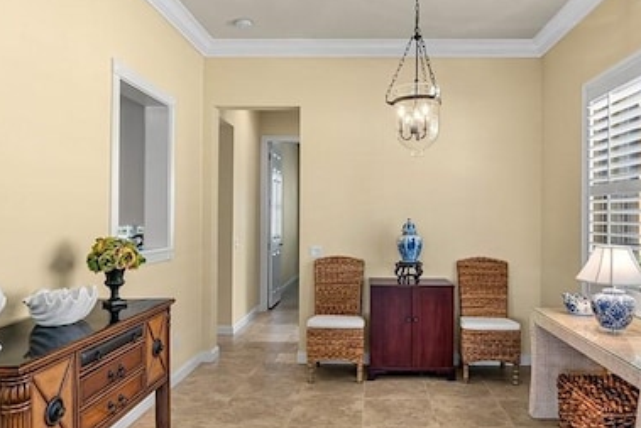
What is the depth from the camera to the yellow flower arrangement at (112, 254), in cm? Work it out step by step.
Edges: (86, 262), (143, 255)
Actual size across the view ~ 30.2 cm
Size in pixels = sqrt((143 - 86)**2 + (262 - 255)**2) = 57 px
Focal length ~ 510 px
Distance = focal length * actual size / size in pixels = 510 * 30.2 / 57 = 270.2 cm
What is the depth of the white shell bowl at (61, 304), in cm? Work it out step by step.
Edges: (24, 304), (98, 297)
Actual size across the view ~ 31.5 cm
Size in pixels = sqrt((98 - 24)**2 + (304 - 297)**2) = 74 px
Distance = focal length * actual size / size in pixels = 510 * 31.5 / 74 = 217.1 cm
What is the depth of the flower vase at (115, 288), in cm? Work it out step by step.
Edges: (114, 268), (115, 313)
Actual size across the view ~ 23.4 cm
Size in pixels = sqrt((115 - 114)**2 + (313 - 268)**2) = 45 px
Distance = focal length * actual size / size in pixels = 510 * 23.4 / 45 = 265.2 cm
